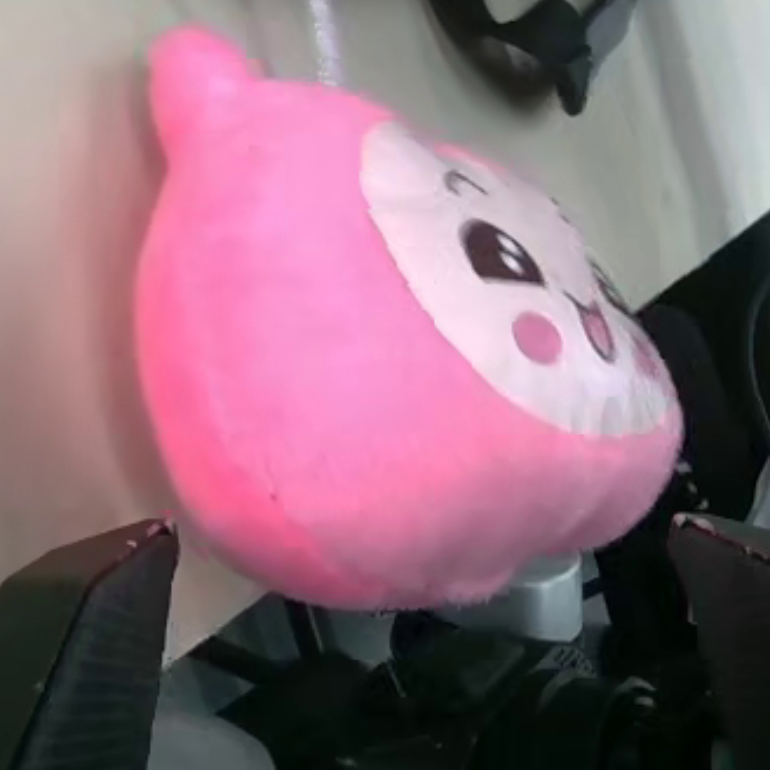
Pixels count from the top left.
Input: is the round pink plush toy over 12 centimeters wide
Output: no
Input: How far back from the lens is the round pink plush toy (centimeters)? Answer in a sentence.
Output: It's roughly 11.5 centimeters from the lens.
